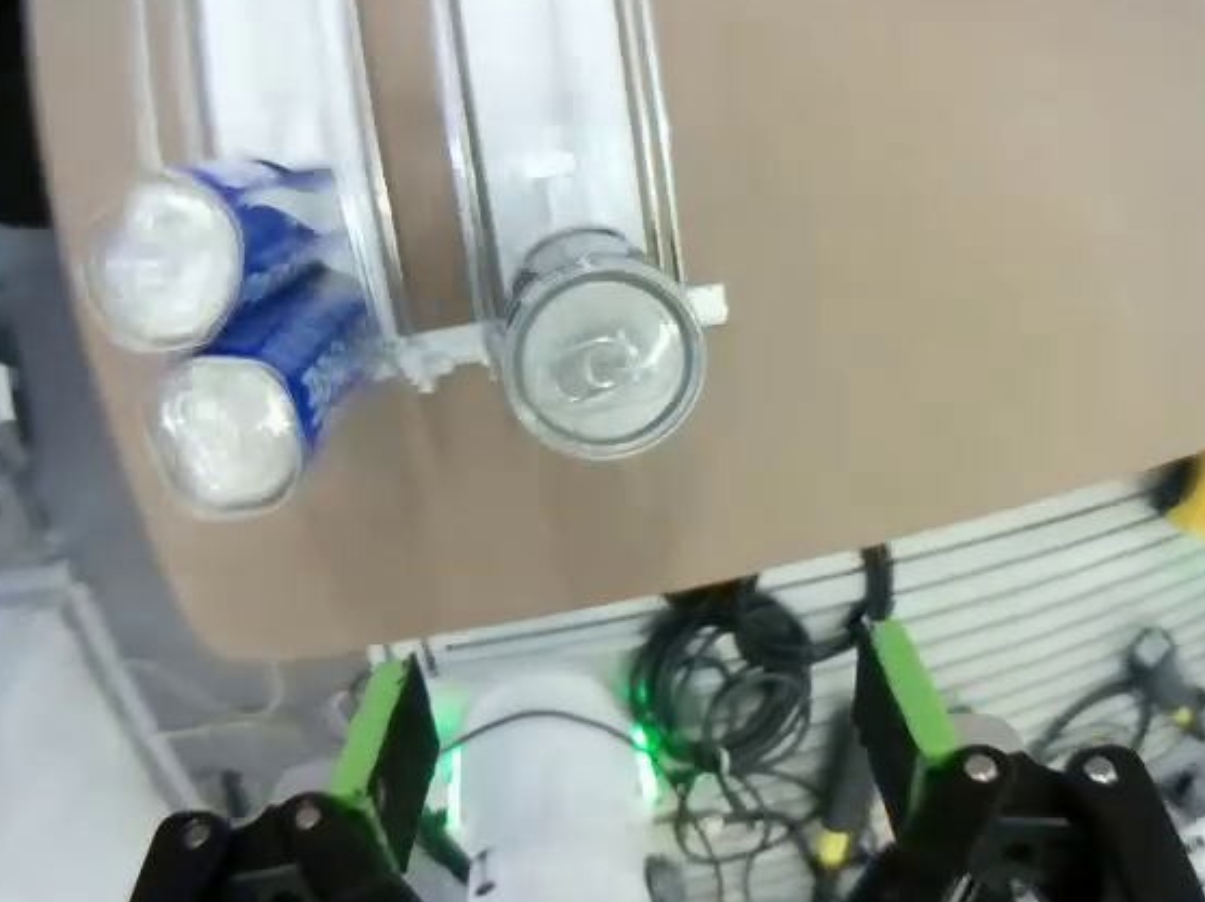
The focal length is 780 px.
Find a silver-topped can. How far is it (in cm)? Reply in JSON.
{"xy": [602, 347], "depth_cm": 20.5}
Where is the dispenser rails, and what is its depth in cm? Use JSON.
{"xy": [544, 76], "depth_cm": 30.7}
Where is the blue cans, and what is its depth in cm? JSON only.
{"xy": [195, 338], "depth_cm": 19.5}
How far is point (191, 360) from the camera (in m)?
0.199
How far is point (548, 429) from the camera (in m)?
0.214
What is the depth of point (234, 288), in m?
0.195
